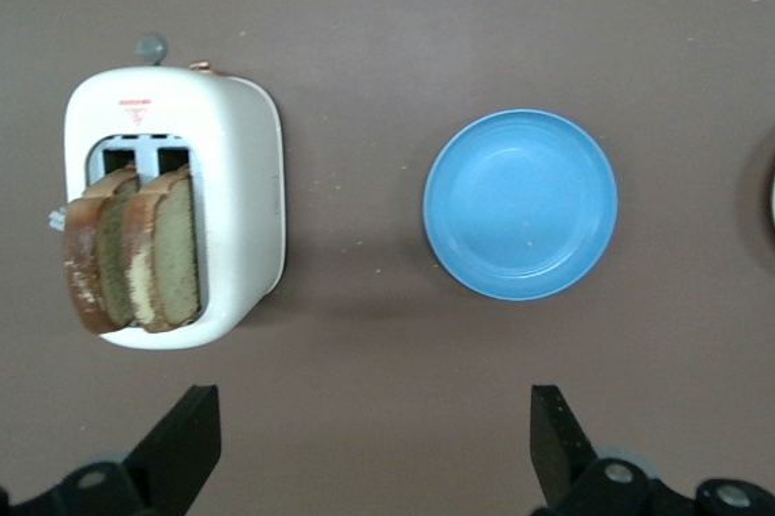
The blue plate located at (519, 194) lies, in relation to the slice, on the right side of it in the image.
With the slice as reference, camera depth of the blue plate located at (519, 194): farther.
